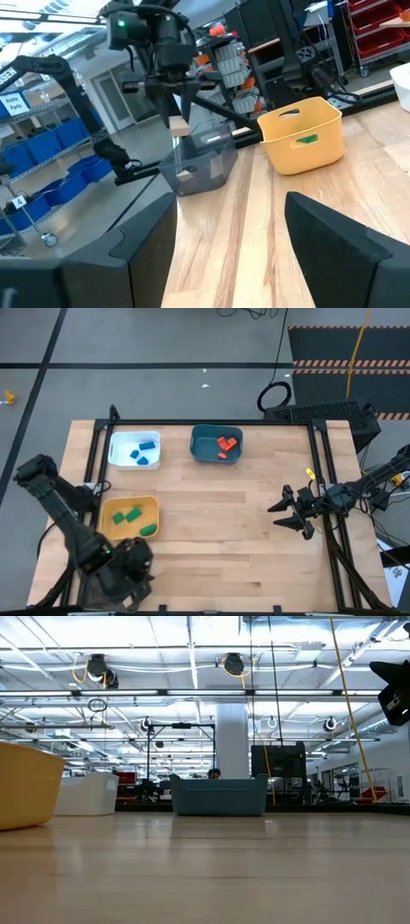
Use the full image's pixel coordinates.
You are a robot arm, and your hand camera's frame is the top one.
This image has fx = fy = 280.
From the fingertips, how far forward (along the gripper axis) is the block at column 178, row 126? Approximately 37.5 cm.
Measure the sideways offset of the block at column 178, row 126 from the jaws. Left: 5.4 cm.
